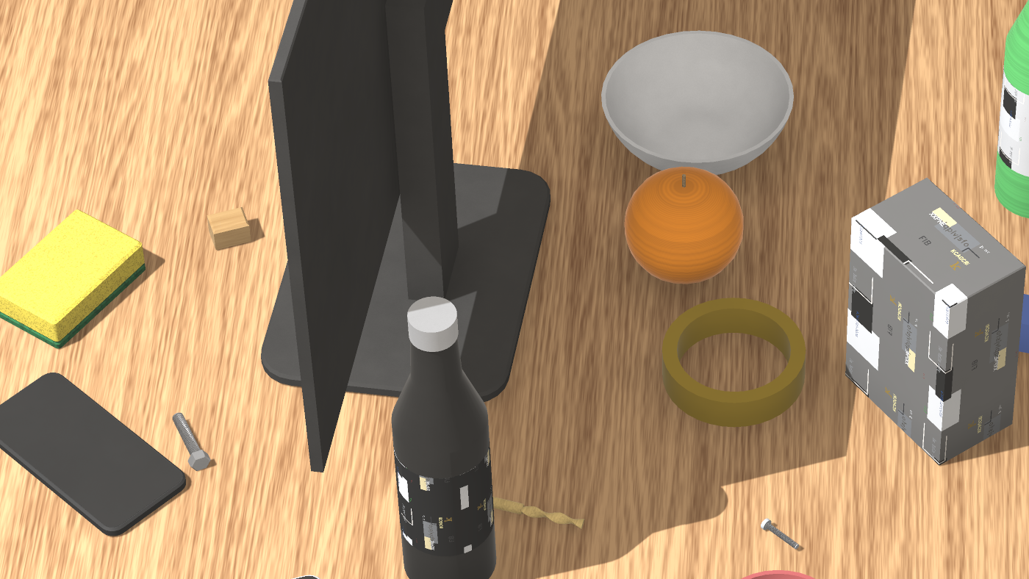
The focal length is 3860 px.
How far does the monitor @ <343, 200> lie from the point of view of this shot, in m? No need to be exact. 2.4 m
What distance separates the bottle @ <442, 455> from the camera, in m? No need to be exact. 2.4 m
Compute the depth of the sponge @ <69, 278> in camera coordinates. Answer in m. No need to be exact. 2.6 m
